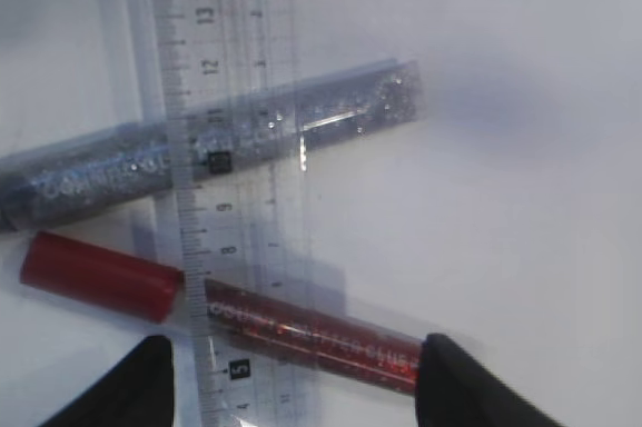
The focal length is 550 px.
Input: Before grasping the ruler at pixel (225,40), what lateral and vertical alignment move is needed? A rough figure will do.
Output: Shift 2 centimetres left and 7 centimetres up.
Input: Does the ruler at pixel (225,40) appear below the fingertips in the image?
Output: No.
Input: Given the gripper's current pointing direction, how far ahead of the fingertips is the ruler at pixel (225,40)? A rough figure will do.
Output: 3 centimetres or so.
